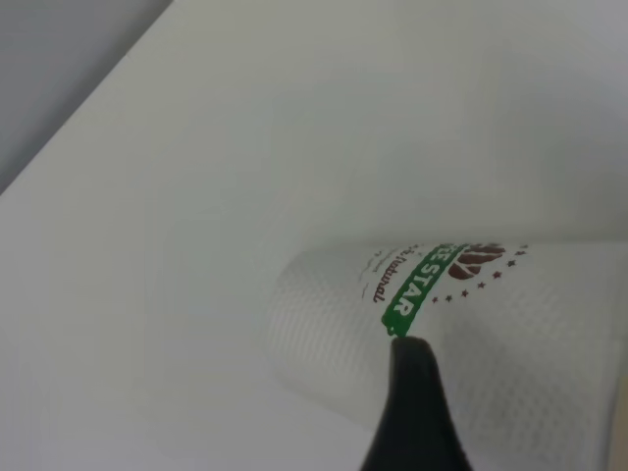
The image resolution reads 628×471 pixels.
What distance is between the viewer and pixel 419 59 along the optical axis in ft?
0.873

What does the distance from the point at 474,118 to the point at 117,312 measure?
22.3 cm

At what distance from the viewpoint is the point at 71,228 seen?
0.367 m

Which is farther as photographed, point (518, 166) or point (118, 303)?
point (118, 303)

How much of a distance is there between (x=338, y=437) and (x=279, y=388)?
0.037 metres

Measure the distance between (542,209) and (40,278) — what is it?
0.980 ft

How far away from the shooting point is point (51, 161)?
378mm

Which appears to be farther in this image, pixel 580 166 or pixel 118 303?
pixel 118 303

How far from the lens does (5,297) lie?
39.4 centimetres

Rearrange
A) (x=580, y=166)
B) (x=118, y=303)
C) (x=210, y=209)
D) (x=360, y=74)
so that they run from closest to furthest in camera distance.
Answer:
(x=580, y=166)
(x=360, y=74)
(x=210, y=209)
(x=118, y=303)

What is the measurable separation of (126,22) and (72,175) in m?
0.097

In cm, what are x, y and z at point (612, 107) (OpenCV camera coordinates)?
(11.0, -5.1, 22.9)

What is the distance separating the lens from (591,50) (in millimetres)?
233

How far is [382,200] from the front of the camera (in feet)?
0.890

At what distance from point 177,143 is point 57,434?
19.0 centimetres

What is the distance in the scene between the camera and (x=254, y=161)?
0.306 m

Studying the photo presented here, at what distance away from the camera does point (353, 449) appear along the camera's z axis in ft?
0.889

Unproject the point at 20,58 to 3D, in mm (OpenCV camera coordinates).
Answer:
(-167, -103, 337)

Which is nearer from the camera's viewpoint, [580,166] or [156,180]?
[580,166]

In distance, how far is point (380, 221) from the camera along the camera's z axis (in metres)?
0.271

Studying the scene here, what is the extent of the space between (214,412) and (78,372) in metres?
0.101

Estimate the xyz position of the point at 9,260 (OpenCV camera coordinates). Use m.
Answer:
(-0.202, 0.012, 0.394)

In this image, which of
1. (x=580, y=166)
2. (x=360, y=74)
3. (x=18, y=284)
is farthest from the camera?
(x=18, y=284)
